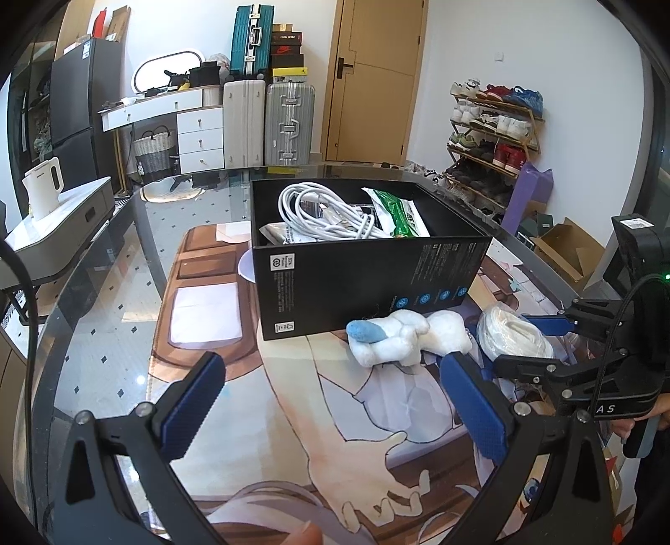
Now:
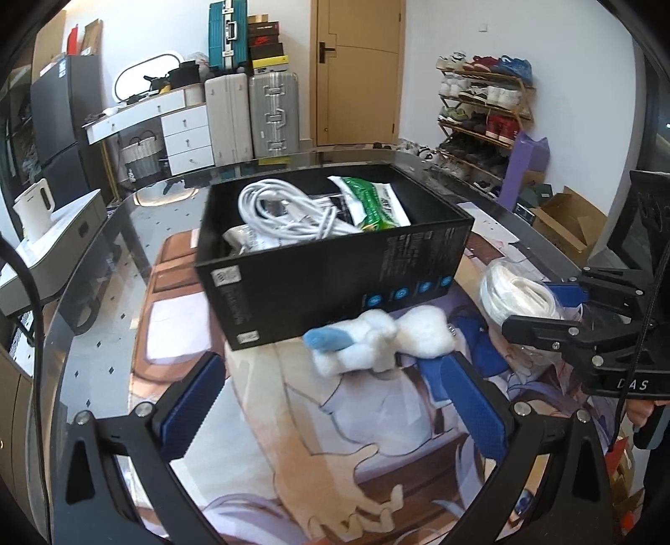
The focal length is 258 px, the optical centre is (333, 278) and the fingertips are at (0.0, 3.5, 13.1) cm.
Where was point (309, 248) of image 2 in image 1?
[355, 246]
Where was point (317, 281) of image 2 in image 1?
[358, 277]
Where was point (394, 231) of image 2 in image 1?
[428, 240]
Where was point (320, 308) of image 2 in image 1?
[355, 305]
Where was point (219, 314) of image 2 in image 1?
[262, 301]
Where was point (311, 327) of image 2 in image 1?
[351, 319]
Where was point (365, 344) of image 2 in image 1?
[401, 337]
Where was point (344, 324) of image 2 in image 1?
[376, 321]
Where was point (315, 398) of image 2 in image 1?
[348, 388]
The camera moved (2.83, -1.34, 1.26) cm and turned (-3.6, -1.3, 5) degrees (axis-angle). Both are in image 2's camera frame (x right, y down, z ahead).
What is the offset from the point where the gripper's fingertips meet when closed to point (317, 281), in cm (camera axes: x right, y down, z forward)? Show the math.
In image 1: (358, 277)
Lens distortion: small
Corrected for the turn = (358, 277) rotated by (3.6, 1.3, -5) degrees = (363, 258)
Disparity in x = 363 - 317 = 46 px
Pixels from centre = 363 - 333 = 30 px
Depth = (focal length * move right - pixels from centre * move ahead) / disparity = (258 * 2.83 - 30 * 1.26) / 46 = (730.14 - 37.8) / 46 = 692.34 / 46 = 15.1 cm
Right of the camera = (x - centre x) * depth / focal length = (317 - 333) * 15.1 / 258 = -0.9 cm
Down from the camera = (y - centre y) * depth / focal length = (281 - 278) * 15.1 / 258 = 0.2 cm
Offset = (right, down, depth) - fingertips = (-0.9, 0.2, 15.1) - (0.0, 3.5, 13.1) = (-0.9, -3.3, 2.0) cm
Between the fingers? no
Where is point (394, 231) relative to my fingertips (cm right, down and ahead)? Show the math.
In image 1: (428, 240)
Lens distortion: too large to triangulate
Estimated depth ~ 14.1 cm
Right of the camera = (x - centre x) * depth / focal length = (394 - 333) * 14.1 / 258 = 3.3 cm
Down from the camera = (y - centre y) * depth / focal length = (231 - 278) * 14.1 / 258 = -2.6 cm
Offset = (right, down, depth) - fingertips = (3.3, -2.6, 14.1) - (0.0, 3.5, 13.1) = (3.3, -6.1, 1.0) cm
Between the fingers? no
